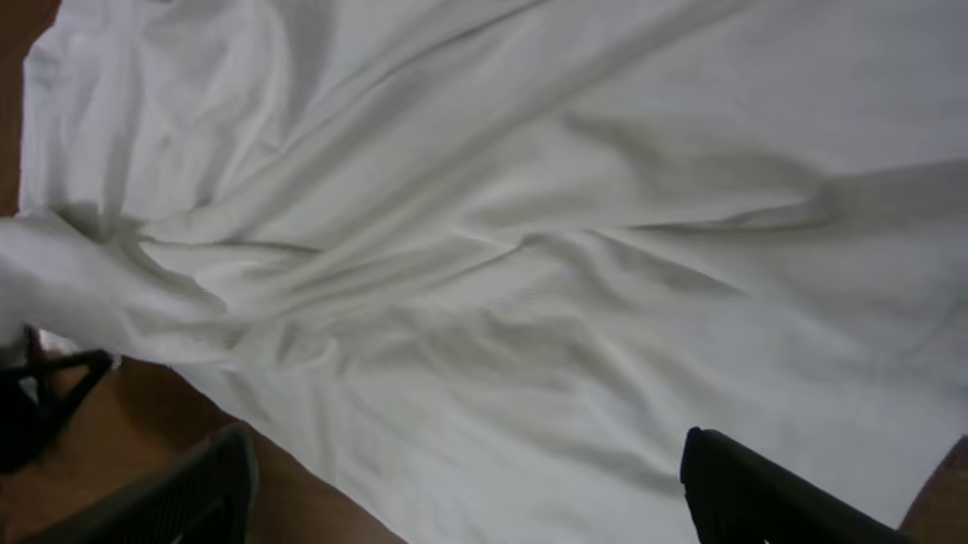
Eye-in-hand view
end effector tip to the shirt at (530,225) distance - 0.133 m.
